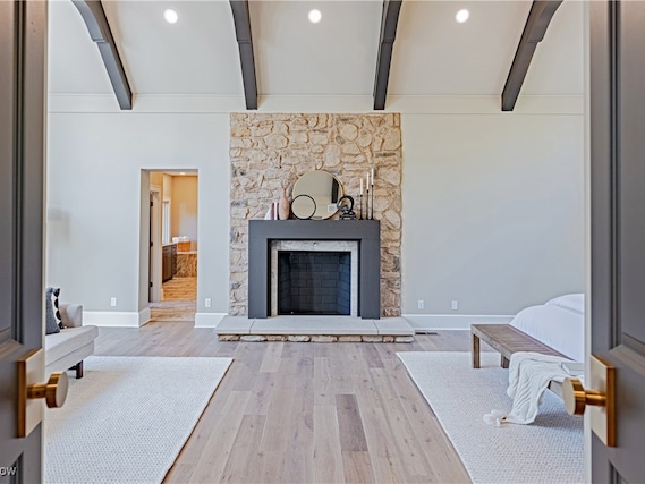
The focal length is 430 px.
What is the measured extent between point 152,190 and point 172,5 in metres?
4.27

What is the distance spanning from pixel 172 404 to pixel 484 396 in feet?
7.96

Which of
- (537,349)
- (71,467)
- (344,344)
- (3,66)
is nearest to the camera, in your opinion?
(3,66)

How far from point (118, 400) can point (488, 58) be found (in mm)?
5434

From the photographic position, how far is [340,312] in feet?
19.7

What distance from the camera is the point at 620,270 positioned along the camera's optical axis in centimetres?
75

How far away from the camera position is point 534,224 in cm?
588

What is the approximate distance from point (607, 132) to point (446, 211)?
5.22 metres

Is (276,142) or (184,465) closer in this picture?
(184,465)

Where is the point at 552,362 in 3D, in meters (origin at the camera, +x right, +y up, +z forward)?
(1.57, -0.82, 2.98)

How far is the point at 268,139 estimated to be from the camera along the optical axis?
5853 millimetres

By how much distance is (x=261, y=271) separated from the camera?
221 inches

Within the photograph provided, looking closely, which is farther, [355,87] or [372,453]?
[355,87]

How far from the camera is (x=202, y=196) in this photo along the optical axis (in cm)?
586

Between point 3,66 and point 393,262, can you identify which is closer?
point 3,66

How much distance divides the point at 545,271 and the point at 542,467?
3.98 meters

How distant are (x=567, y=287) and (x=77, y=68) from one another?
702 centimetres

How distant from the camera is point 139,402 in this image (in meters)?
3.26

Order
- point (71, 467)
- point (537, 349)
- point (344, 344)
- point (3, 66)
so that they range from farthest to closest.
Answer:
point (344, 344) > point (537, 349) > point (71, 467) > point (3, 66)

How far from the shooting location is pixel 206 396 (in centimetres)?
341

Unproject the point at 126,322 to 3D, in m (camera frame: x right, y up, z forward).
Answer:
(-2.70, -1.11, 5.92)

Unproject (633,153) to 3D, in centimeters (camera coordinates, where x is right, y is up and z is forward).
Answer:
(50, 14, 70)

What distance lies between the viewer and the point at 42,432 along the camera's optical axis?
878 millimetres
